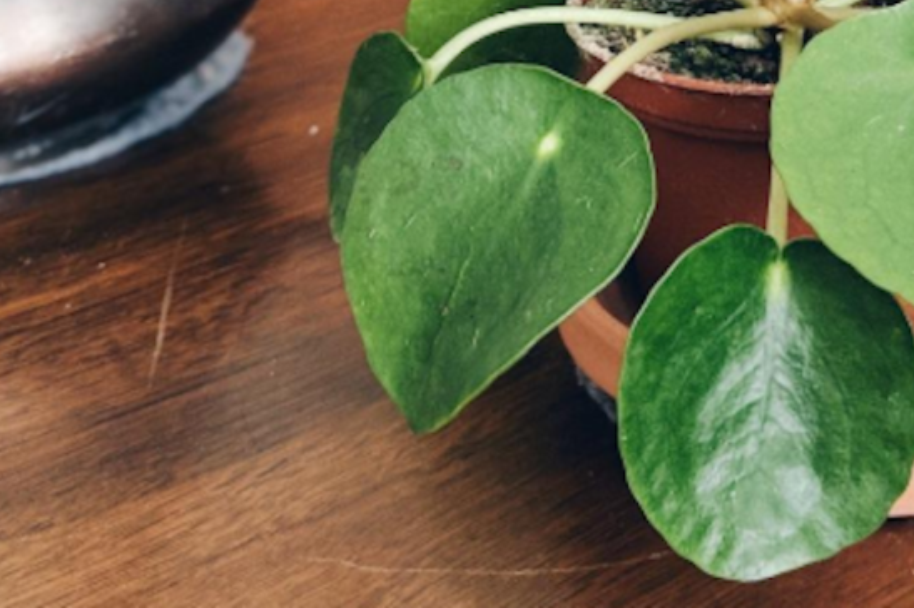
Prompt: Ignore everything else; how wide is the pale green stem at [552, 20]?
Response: 0.003m.

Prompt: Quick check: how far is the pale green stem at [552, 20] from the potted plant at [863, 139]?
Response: 0.079m.

